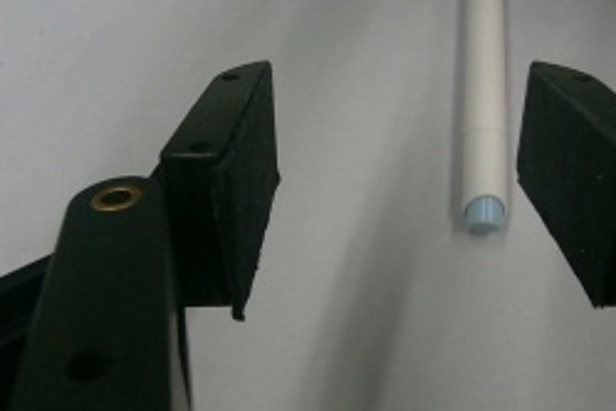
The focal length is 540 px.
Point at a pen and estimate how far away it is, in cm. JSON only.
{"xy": [481, 40], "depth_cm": 17.9}
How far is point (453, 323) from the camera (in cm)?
14.6
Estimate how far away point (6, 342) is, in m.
0.067
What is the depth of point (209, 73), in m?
0.177
